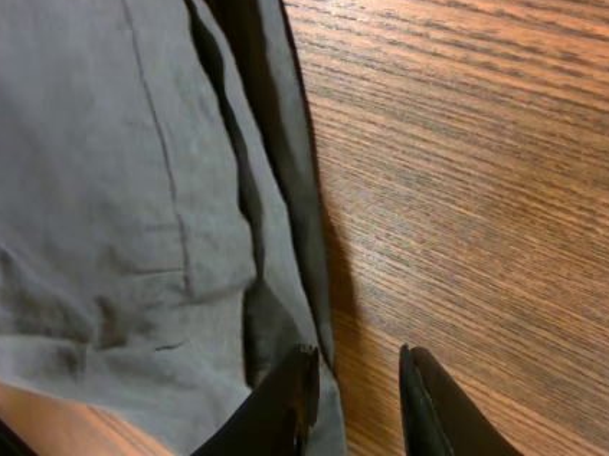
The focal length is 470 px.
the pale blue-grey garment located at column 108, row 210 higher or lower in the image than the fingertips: higher
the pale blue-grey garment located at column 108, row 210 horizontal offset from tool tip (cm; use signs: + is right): -10.4
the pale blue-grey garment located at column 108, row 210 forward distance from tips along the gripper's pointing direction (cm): 10.0
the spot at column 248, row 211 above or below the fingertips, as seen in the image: above
